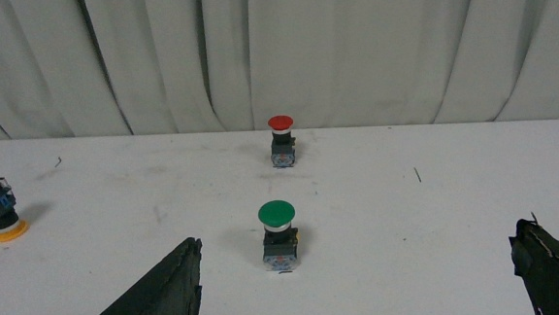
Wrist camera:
> how much left or right till im lined up with the green button @ (277,213)
Approximately 4.4 cm to the left.
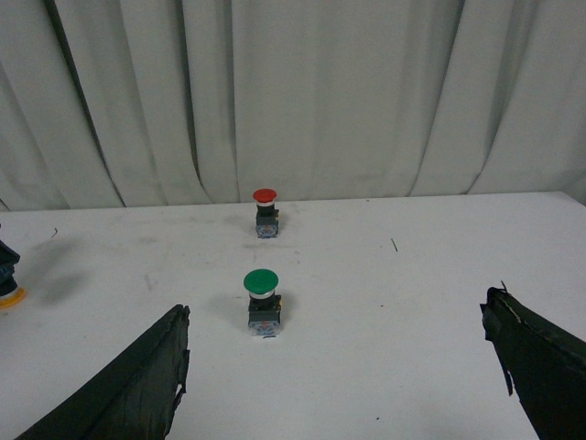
> how much left or right till im lined up with the green button @ (261,281)
Approximately 4.4 cm to the left.
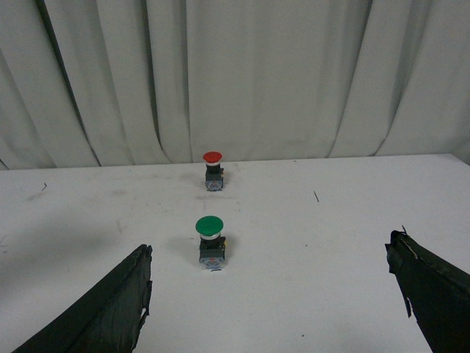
> how much left or right till im lined up with the green button @ (209,226)
Approximately 4.4 cm to the left.
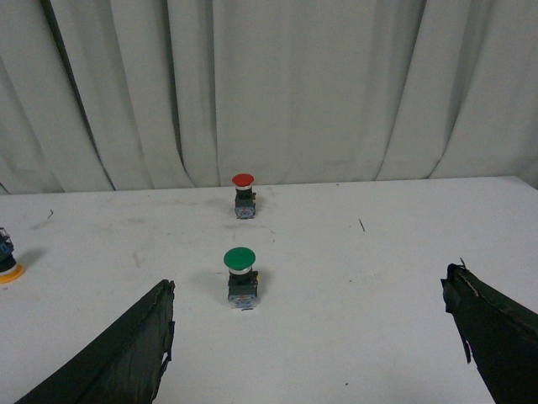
> how much left or right till im lined up with the green button @ (239,258)
Approximately 4.4 cm to the left.
